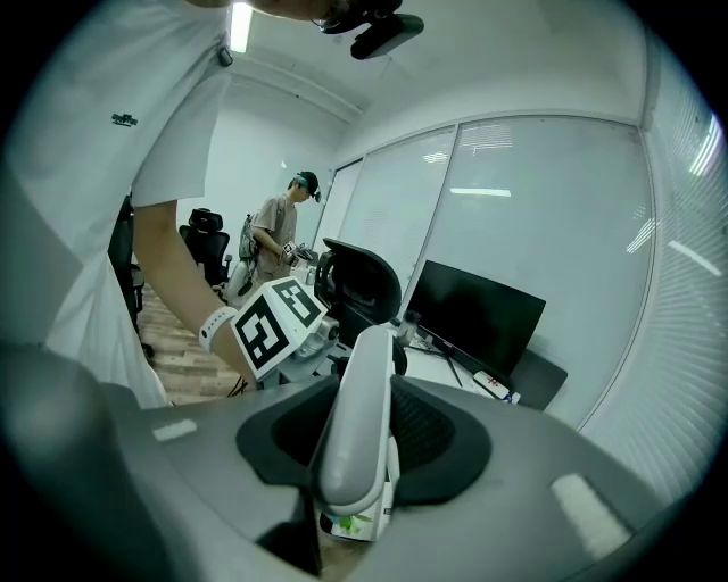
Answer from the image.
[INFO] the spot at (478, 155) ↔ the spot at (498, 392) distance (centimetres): 131.8
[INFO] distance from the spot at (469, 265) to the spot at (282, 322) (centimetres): 98.3
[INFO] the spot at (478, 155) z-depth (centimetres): 79.4
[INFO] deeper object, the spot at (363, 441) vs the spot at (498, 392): spot at (498, 392)
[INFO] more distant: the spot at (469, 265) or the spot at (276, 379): spot at (469, 265)
